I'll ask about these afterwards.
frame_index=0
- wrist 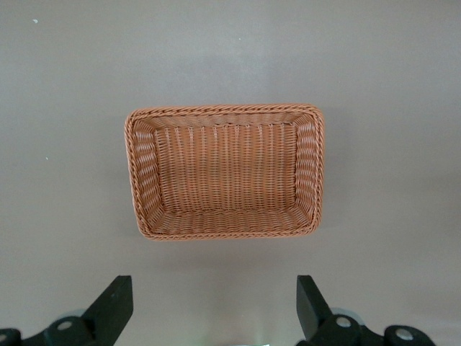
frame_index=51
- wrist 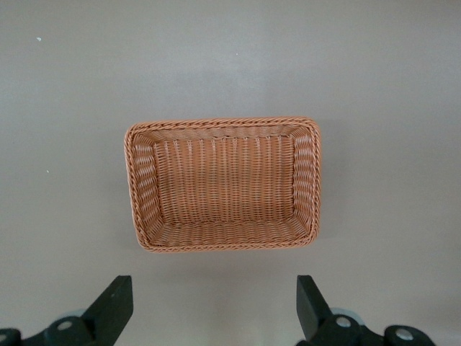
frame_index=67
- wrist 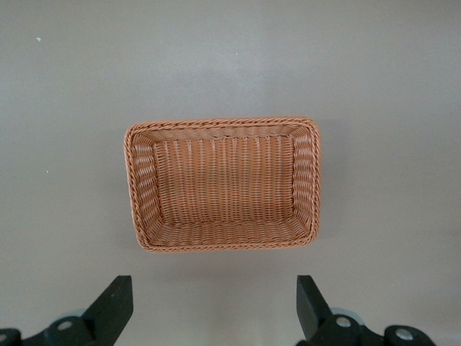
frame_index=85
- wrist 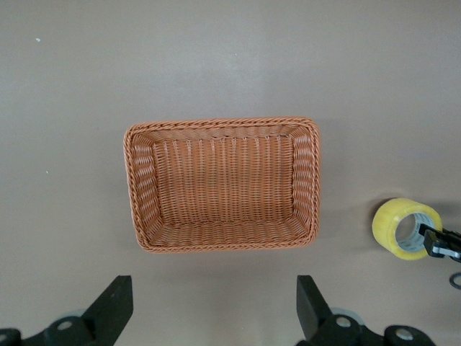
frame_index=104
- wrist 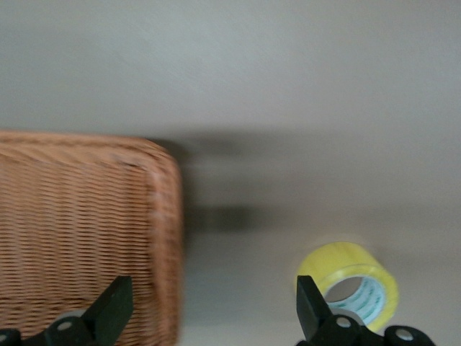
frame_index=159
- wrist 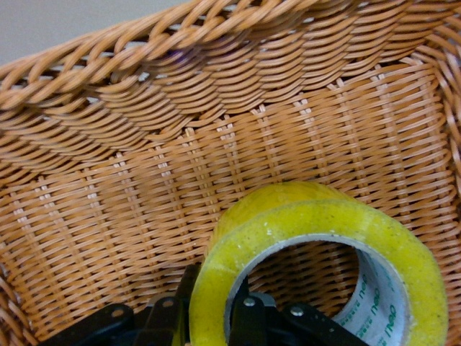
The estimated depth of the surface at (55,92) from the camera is 4.0 inches.
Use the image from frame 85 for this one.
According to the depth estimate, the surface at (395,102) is 21.2 inches from the camera.
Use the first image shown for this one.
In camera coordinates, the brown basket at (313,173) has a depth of 19.9 inches.
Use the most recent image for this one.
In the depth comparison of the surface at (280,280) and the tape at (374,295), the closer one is the tape at (374,295).
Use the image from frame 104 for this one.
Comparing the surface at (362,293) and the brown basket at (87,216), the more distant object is the surface at (362,293).
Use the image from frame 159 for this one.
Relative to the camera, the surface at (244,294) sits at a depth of 5.1 inches.
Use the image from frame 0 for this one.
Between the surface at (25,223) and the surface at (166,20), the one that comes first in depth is the surface at (166,20).
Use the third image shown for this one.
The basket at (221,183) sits 21.9 inches from the camera.
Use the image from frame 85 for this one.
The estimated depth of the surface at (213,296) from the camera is 24.1 inches.
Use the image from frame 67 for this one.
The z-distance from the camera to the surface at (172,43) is 19.9 inches.
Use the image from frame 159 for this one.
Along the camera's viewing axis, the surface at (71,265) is 6.6 inches out.
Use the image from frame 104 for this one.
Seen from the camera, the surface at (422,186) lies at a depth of 13.2 inches.
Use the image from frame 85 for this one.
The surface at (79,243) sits 22.9 inches from the camera.
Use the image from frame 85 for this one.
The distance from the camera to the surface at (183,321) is 24.6 inches.
